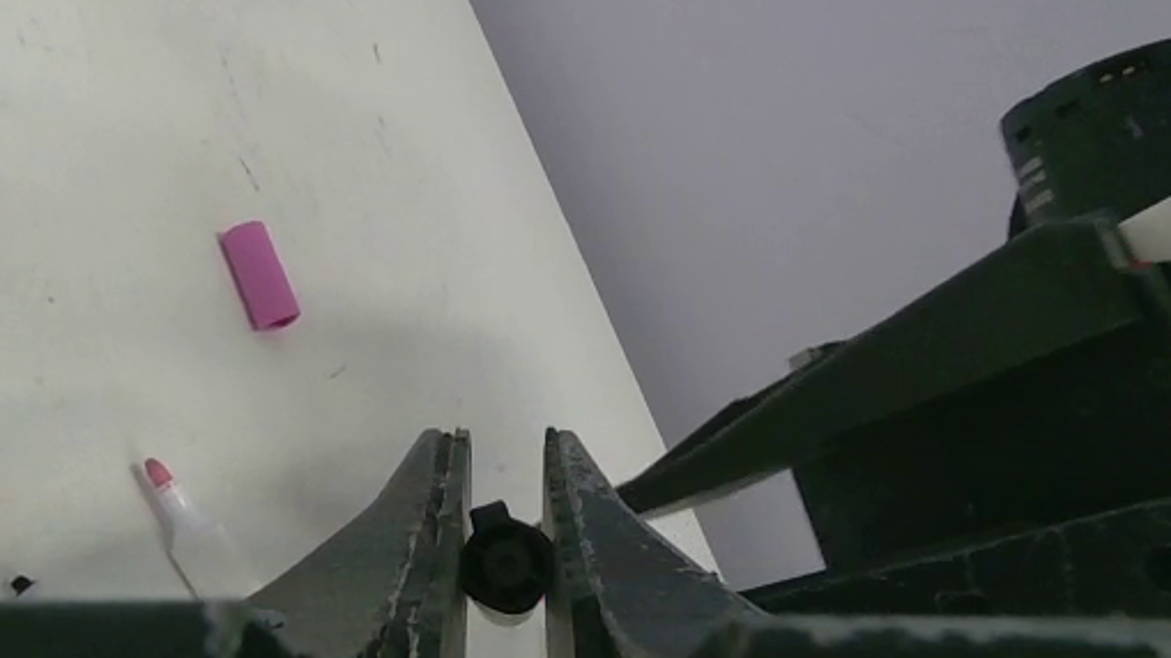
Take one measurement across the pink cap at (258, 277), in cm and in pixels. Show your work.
Actual size ≈ 3.2 cm
Opposite edges: (236, 225), (280, 327)
Apparent size = √((280 − 236)² + (327 − 225)²) = 111 px
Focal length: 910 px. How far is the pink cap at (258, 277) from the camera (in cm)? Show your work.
Distance = focal length × actual size / apparent size = 910 × 3.2 / 111 = 26.2 cm
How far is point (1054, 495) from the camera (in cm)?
15.9
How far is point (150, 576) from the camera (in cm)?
18.9
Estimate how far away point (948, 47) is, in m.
0.496
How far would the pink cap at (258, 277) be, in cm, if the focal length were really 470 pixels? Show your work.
Distance = focal length × actual size / apparent size = 470 × 3.2 / 111 = 13.5 cm
